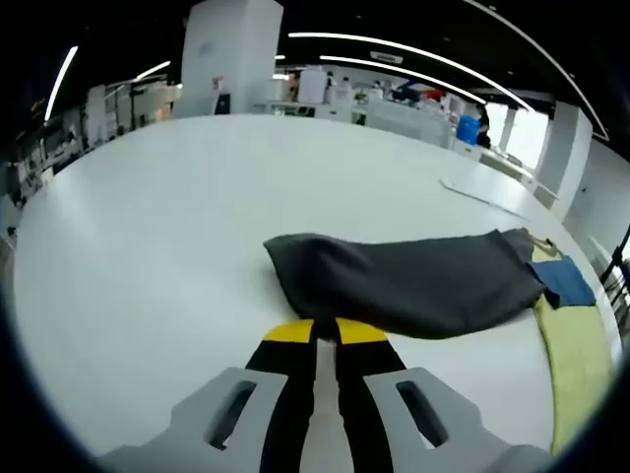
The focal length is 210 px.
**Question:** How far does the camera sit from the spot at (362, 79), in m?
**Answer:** around 4.862 meters

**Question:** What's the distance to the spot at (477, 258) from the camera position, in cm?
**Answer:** around 19.2 centimeters

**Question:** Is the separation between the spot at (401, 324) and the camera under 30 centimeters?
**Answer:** yes

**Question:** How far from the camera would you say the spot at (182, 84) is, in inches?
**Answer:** around 69.0 inches

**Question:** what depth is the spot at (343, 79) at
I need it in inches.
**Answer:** around 193.8 inches

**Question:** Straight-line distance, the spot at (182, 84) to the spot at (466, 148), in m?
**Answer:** around 3.613 meters

